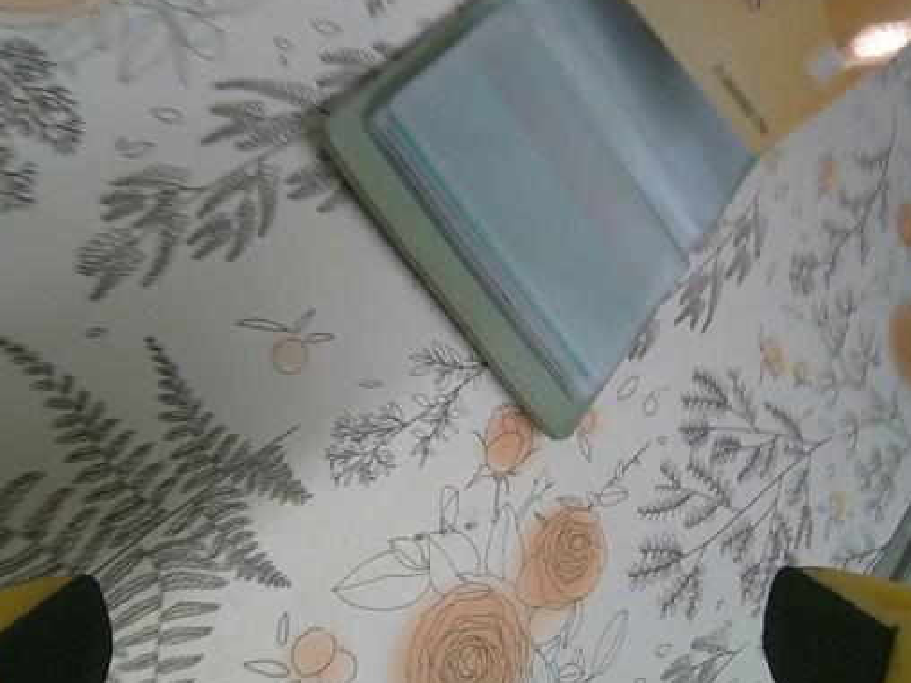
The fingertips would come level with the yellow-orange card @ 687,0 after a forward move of 14.0 cm.
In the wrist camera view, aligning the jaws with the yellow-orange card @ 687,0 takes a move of 6.9 cm right and 7.5 cm up.
